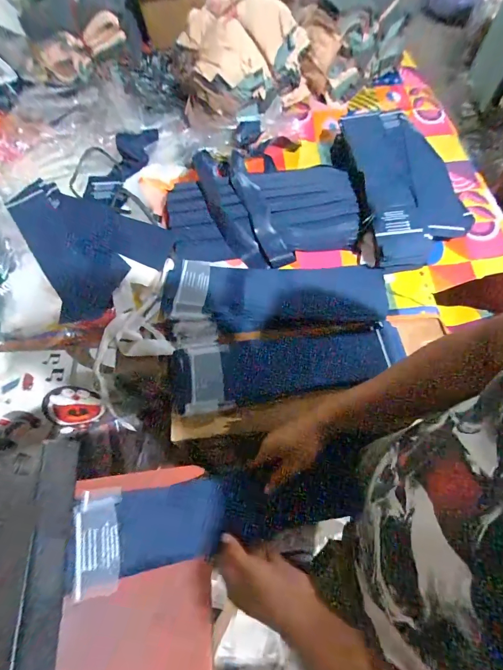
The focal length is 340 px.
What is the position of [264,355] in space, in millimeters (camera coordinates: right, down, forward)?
(33, 48, 745)

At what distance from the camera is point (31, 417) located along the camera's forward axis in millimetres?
746

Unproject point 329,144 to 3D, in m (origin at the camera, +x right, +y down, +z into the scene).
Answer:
(0.220, -0.526, 0.919)

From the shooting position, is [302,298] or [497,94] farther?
[497,94]

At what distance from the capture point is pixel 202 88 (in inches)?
36.59

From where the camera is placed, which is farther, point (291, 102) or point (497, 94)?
point (497, 94)

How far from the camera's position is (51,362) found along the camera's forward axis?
73.3 cm

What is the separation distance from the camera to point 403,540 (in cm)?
30.3

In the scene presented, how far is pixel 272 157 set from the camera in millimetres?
970

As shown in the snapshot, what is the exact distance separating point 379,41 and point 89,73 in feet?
3.083

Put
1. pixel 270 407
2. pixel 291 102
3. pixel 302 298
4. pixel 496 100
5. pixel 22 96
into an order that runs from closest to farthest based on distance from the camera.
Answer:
pixel 270 407
pixel 302 298
pixel 291 102
pixel 22 96
pixel 496 100

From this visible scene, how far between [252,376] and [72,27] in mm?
1371

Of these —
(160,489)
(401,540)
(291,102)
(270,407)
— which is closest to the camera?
(401,540)

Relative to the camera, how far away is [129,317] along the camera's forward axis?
76.3 cm

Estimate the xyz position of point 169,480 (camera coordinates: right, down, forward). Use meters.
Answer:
(-0.126, 0.229, 0.534)

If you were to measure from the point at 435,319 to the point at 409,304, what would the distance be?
6.4 cm

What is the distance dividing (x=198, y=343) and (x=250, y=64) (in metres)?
0.758

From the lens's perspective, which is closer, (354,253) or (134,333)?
(134,333)

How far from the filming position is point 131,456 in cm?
108.8

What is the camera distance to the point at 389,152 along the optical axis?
925 mm

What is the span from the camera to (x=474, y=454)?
0.914 feet

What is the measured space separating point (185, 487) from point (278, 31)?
1.077 m

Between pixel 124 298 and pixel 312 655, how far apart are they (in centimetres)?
70.4
